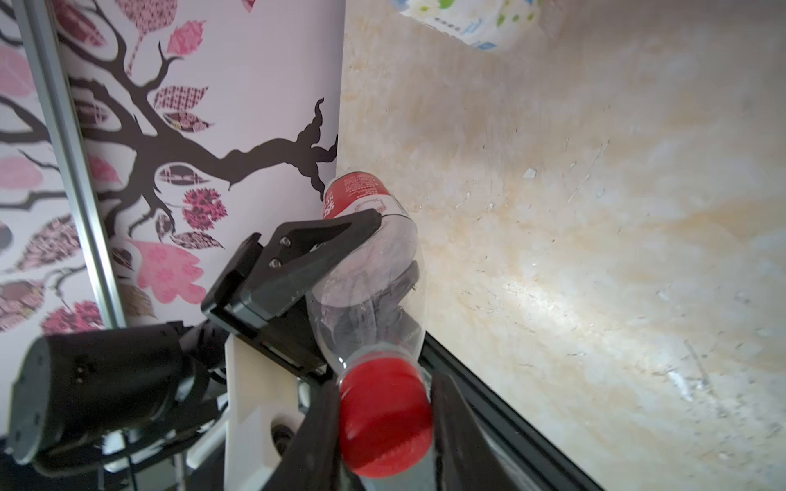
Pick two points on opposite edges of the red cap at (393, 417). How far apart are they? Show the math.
True size ≈ 2.7 cm
Edges: (339, 417), (432, 417)
Size in the image = 432 − 339 = 93 px
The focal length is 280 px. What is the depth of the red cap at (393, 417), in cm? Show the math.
Depth = focal length × true size / size in the image = 280 × 2.7 / 93 = 8.1 cm
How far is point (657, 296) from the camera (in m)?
0.23
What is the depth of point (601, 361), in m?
0.26
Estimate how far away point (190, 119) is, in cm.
51.1
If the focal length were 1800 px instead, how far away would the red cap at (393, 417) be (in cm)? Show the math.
Depth = focal length × true size / size in the image = 1800 × 2.7 / 93 = 52.3 cm
